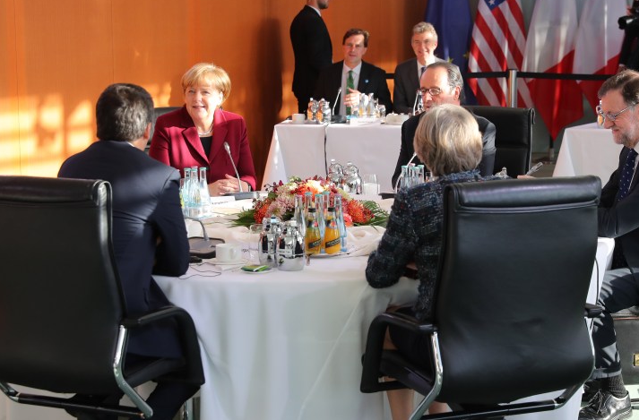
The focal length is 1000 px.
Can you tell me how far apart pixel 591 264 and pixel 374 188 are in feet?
6.26

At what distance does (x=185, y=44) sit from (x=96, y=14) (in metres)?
1.10

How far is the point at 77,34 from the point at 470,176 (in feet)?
15.4

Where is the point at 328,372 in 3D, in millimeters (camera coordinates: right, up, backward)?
(28, -509, -3131)

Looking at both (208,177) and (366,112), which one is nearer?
(208,177)

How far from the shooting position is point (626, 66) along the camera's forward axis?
932cm

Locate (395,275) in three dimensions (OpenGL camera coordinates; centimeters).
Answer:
(23, -20, -304)

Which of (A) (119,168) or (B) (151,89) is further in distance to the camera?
(B) (151,89)

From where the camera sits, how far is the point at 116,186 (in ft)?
9.79

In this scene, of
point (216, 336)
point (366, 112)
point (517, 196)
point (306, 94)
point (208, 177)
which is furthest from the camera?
point (306, 94)

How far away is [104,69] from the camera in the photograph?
734 cm

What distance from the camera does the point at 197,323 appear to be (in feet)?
10.2

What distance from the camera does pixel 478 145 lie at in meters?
3.15

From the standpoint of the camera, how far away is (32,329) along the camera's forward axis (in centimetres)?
280

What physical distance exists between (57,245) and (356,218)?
1445 millimetres

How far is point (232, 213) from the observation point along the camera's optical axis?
4213 mm

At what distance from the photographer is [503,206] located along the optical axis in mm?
2621

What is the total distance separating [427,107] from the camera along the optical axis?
5.31 metres

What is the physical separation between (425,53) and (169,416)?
5498mm

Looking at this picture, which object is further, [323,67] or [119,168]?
[323,67]

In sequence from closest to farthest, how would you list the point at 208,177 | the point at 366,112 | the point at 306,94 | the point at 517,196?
the point at 517,196 → the point at 208,177 → the point at 366,112 → the point at 306,94

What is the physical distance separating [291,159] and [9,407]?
4061 millimetres

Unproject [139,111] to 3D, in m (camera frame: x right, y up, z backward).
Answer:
(-0.56, 0.31, -3.14)
